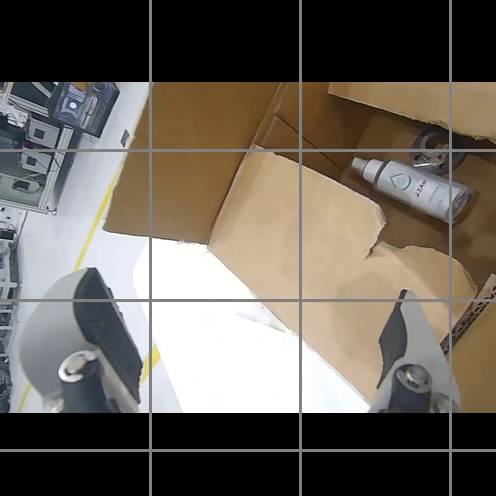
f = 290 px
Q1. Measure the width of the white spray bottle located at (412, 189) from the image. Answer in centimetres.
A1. 3.8

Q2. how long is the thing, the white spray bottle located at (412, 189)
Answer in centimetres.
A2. 14.1

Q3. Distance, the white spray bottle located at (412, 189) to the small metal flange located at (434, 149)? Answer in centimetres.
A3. 6.3

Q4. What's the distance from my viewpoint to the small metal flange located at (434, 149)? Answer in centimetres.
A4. 31.6

